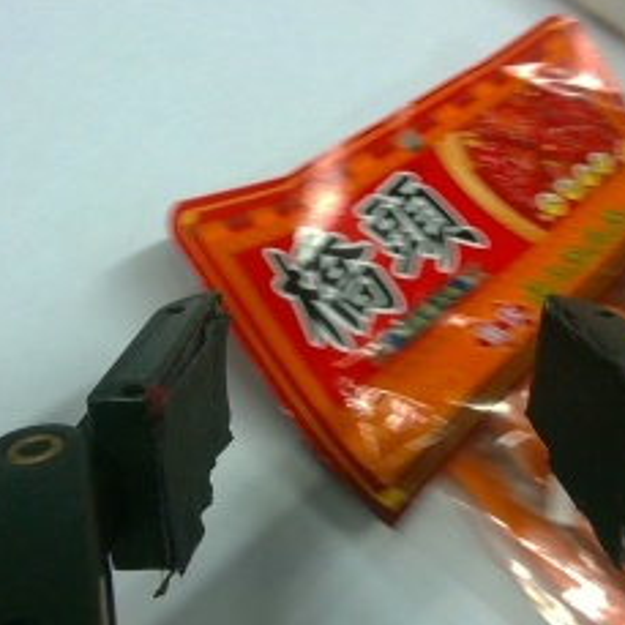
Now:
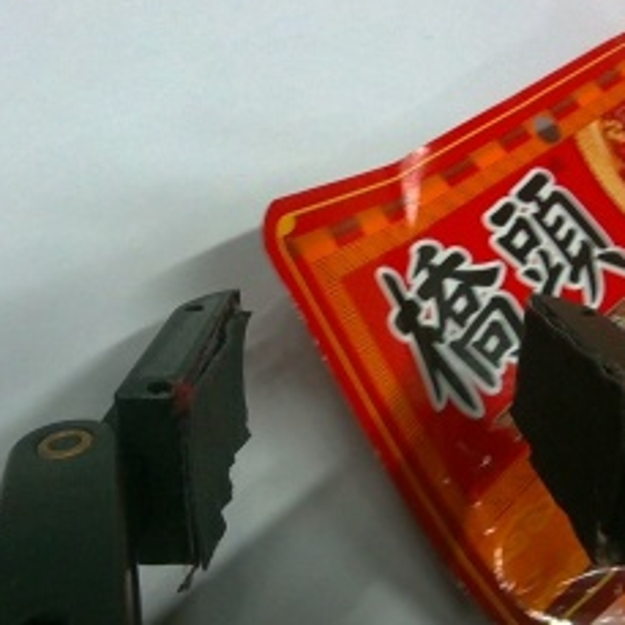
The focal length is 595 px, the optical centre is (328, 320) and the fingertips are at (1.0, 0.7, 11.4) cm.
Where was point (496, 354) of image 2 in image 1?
[363, 306]
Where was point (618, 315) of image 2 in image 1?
[467, 276]
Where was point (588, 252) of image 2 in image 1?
[442, 230]
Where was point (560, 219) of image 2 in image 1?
[420, 207]
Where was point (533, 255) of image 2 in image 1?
[395, 235]
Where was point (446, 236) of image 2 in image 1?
[324, 224]
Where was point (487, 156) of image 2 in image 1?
[359, 165]
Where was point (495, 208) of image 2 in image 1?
[365, 202]
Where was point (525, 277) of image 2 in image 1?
[388, 251]
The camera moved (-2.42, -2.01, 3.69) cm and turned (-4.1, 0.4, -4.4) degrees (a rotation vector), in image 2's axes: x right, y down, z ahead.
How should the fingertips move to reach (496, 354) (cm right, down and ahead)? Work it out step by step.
Match in image 1: (363, 306)
Lens distortion: small
With the camera's turn undone = (363, 306) rotated by (4.1, -0.4, 4.4) degrees = (362, 266)
Shift in x = 362 − 496 = -134 px
Pixels from centre = 362 − 328 = 34 px
Depth = (focal length × move right − pixels from centre × move ahead) / shift = (595 × (-2.42) − 34 × 3.69) / (-134) = (-1439.9 − 125.46) / (-134) = -1565.36 / (-134) = 11.7 cm
Right of the camera = (x − centre x) × depth / focal length = (496 − 328) × 11.7 / 595 = 3.3 cm
Down from the camera = (y − centre y) × depth / focal length = (354 − 320) × 11.7 / 595 = 0.7 cm
Offset = (right, down, depth) − fingertips = (3.3, 0.7, 11.7) − (1.0, 0.7, 11.4) = (2.3, 0.0, 0.3) cm
Between the fingers? maybe
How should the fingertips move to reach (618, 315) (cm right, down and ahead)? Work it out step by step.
Match in image 1: (467, 276)
Lens distortion: small
With the camera's turn undone = (467, 276) rotated by (4.1, -0.4, 4.4) degrees = (468, 244)
Shift in x = 468 − 618 = -150 px
Pixels from centre = 468 − 328 = 140 px
Depth = (focal length × move right − pixels from centre × move ahead) / shift = (595 × (-2.42) − 140 × 3.69) / (-150) = (-1439.9 − 516.6) / (-150) = -1956.5 / (-150) = 13.0 cm
Right of the camera = (x − centre x) × depth / focal length = (618 − 328) × 13.0 / 595 = 6.3 cm
Down from the camera = (y − centre y) × depth / focal length = (315 − 320) × 13.0 / 595 = -0.1 cm
Offset = (right, down, depth) − fingertips = (6.3, -0.1, 13.0) − (1.0, 0.7, 11.4) = (5.3, -0.8, 1.6) cm
Between the fingers? no
